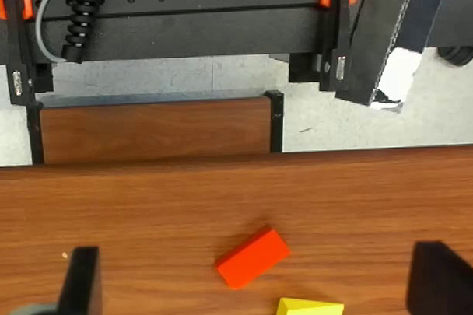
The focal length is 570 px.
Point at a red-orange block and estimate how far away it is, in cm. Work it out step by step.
Pixel: (242, 265)
Edge pixels: (223, 278), (281, 238)
Size in pixels = sqrt((281 - 223)^2 + (278 - 238)^2) = 70 px
Real size ≈ 6.2 cm
Depth = focal length * real size / size in pixels = 570 * 6.2 / 70 = 50.5 cm
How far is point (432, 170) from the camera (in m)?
0.494
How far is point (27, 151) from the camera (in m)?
1.295
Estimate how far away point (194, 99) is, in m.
1.156
